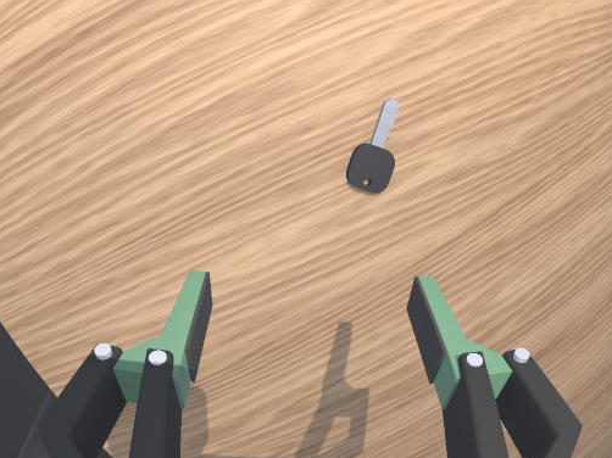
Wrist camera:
- pixel column 117, row 223 to the key at column 374, row 155 dist: 5.1 inches
- depth at pixel column 385, row 408: 9.9 inches
- estimated depth of the key at column 374, row 155: 7.7 inches
- pixel column 60, row 119 ↔ pixel column 385, row 408 distance: 10.1 inches
- farther from lens, pixel column 18, row 390 or pixel column 468, row 70: pixel column 18, row 390
